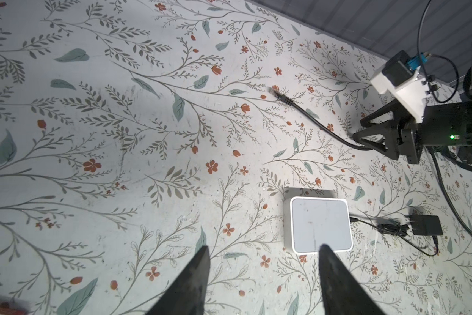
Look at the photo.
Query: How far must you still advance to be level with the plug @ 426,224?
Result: Ignoring sideways offset, the plug @ 426,224 is ahead of the fingertips along the gripper's axis by 184 mm.
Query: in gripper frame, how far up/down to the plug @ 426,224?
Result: The up/down move of the end effector in its own frame that lines it up with the plug @ 426,224 is 182 mm down.
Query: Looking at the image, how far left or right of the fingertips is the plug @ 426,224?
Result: Measured left/right from the fingertips, the plug @ 426,224 sits 305 mm right.
